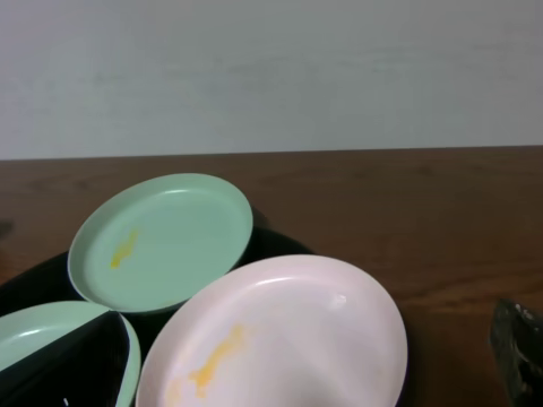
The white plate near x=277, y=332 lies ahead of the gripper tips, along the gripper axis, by 14.1cm.
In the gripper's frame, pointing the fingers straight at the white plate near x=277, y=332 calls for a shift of 1.6cm left and 13.6cm down.
